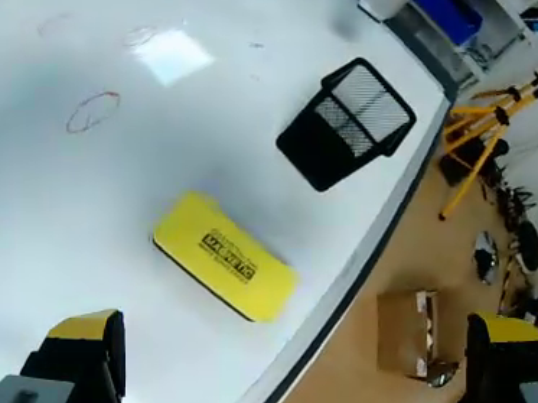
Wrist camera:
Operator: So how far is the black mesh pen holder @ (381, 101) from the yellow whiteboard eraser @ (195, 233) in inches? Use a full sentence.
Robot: The estimated distance from the yellow whiteboard eraser @ (195, 233) to the black mesh pen holder @ (381, 101) is 8 in.
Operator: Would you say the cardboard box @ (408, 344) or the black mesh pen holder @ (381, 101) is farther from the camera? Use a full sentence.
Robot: Between the cardboard box @ (408, 344) and the black mesh pen holder @ (381, 101), the one lying at greater depth is the cardboard box.
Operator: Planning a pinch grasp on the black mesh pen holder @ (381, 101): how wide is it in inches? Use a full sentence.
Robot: The breadth of the black mesh pen holder @ (381, 101) is about 3 in.
